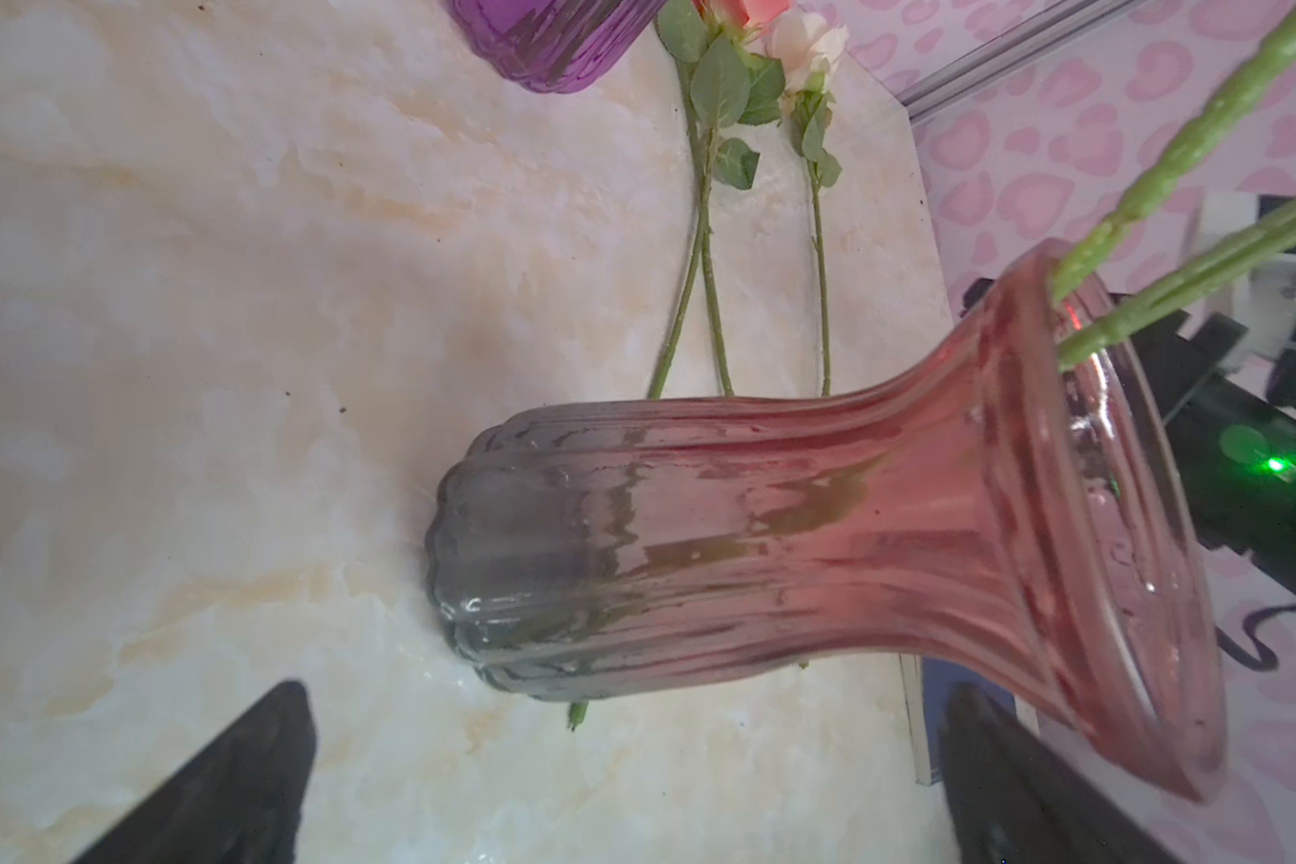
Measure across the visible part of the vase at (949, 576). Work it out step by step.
Physical size ≈ 18.1 cm
Edge pixels: (569, 700), (1182, 501)
Size in the image = √((1182 - 569)² + (700 - 501)²) = 644 px
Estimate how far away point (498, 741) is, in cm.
24.9
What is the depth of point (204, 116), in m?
0.23
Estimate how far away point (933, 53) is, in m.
0.77
